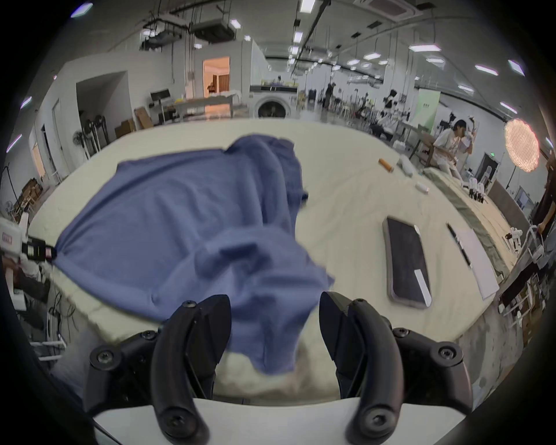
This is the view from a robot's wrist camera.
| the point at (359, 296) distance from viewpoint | 173 mm. |
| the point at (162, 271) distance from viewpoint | 182 mm. |
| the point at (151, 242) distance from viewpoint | 208 mm. |
